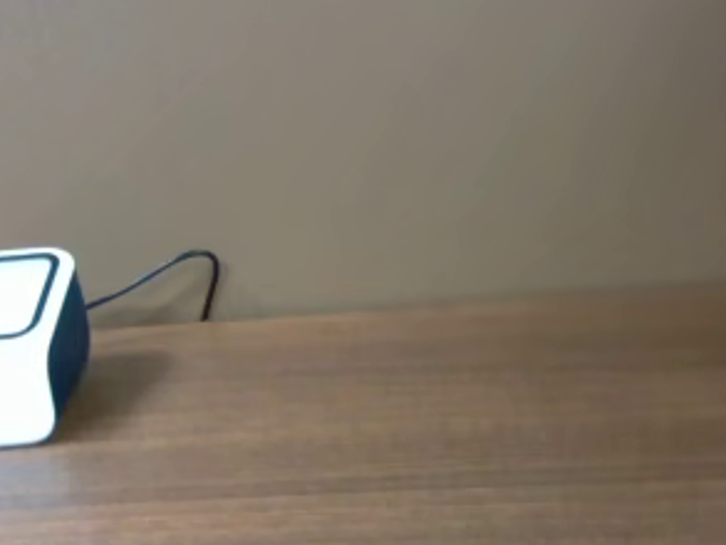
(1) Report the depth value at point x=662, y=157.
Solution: Approximately 59.4cm.
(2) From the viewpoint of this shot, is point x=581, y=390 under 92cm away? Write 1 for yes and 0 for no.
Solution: 1
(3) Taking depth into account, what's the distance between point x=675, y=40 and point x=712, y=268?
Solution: Approximately 17.9cm.
